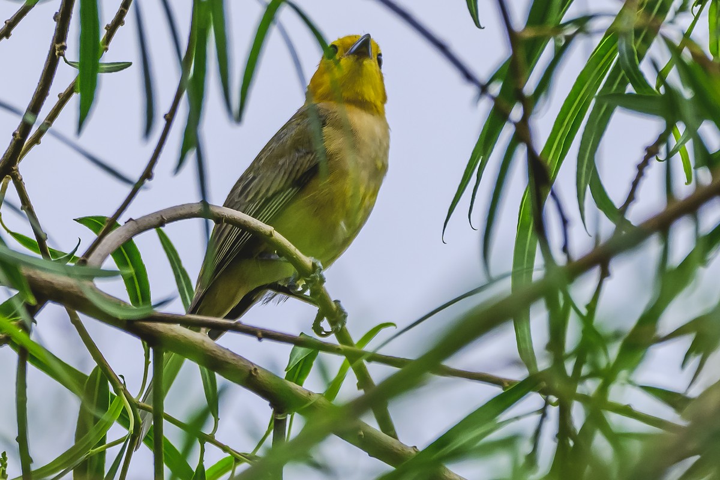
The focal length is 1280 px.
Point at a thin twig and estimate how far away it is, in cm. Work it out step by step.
Location: (321, 347)
Edges: (151, 315), (514, 381)
Apparent size = sqrt((514 - 151)^2 + (381 - 315)^2) = 369 px
Real size ≈ 11.4 cm
Distance = focal length * real size / apparent size = 1280 * 11.4 / 369 = 39.5 cm
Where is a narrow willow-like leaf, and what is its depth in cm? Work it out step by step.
Location: (553, 161)
Edges: (524, 363), (605, 37)
Apparent size = sqrt((605 - 524)^2 + (363 - 37)^2) = 336 px
Real size ≈ 11.1 cm
Distance = focal length * real size / apparent size = 1280 * 11.1 / 336 = 42.3 cm
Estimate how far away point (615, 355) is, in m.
0.31
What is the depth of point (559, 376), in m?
0.31
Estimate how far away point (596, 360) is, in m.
0.31
